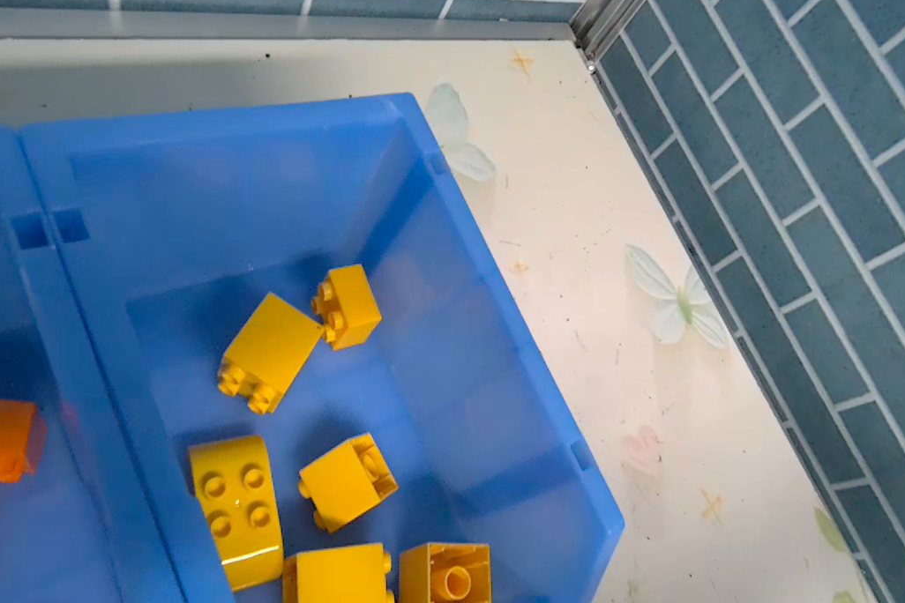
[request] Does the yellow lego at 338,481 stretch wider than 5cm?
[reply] no
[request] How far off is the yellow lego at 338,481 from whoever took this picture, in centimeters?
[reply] about 28.2cm
